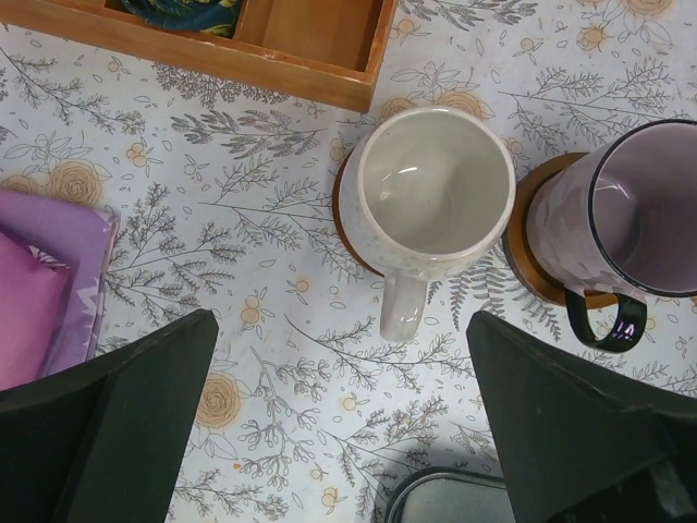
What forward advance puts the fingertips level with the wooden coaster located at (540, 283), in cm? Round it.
9 cm

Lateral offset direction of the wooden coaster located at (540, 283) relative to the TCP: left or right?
Right

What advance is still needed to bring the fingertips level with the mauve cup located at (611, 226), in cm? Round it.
12 cm

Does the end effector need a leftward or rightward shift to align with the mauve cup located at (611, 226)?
Right

